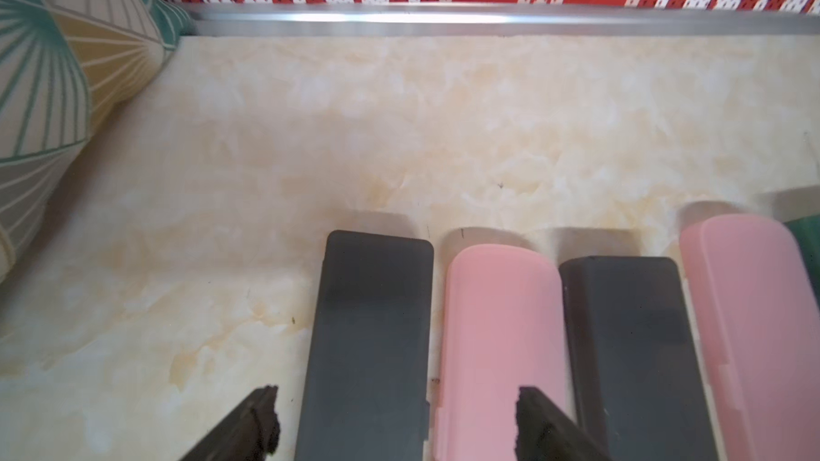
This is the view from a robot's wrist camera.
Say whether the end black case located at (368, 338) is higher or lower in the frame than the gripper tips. Higher.
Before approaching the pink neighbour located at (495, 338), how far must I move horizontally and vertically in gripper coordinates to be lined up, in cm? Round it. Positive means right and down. (6, 5)
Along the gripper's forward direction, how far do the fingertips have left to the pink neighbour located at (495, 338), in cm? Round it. 8
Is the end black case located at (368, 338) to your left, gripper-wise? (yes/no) Yes.
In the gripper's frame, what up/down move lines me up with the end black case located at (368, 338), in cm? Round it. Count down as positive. 4
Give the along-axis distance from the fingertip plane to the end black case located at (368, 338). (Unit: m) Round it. 0.07
